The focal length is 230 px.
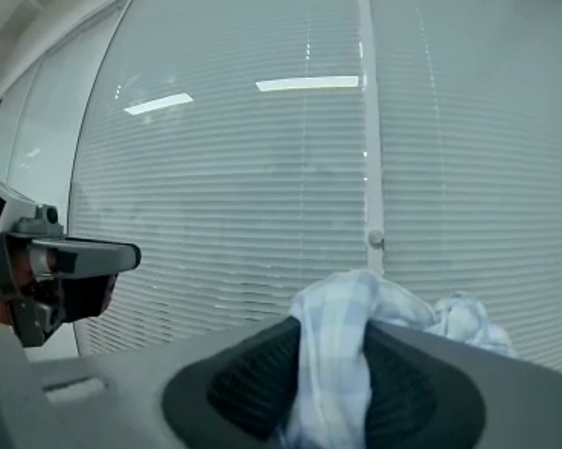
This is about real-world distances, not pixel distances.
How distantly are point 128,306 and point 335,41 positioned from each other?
3.317ft

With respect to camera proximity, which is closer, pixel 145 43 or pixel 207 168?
pixel 207 168

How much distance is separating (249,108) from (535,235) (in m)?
0.823

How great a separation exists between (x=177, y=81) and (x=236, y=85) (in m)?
0.231

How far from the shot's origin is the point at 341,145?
508 mm

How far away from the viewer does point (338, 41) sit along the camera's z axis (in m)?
0.510

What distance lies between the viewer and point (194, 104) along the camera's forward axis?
629mm

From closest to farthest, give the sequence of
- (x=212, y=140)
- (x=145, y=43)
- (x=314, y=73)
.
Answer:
(x=314, y=73)
(x=212, y=140)
(x=145, y=43)

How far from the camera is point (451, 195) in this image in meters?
0.427

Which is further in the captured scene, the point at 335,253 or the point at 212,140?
the point at 212,140

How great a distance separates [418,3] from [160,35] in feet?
3.018

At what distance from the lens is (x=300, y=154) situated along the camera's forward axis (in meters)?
0.538

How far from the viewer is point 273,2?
0.571 metres

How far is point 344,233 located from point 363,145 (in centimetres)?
21.4

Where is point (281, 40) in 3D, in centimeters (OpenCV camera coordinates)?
(-2.2, -53.5, 56.0)

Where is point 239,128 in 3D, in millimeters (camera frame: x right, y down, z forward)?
(-115, -251, 585)

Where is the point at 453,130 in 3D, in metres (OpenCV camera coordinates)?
(0.405, -0.226, 0.423)

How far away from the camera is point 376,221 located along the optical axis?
0.467 metres

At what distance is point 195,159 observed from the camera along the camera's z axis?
62.0cm

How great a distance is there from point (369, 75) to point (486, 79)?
0.335m

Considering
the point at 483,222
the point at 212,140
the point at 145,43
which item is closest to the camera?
the point at 483,222

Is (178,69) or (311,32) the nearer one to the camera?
(311,32)

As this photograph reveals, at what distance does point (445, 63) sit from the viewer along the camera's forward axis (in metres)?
0.421
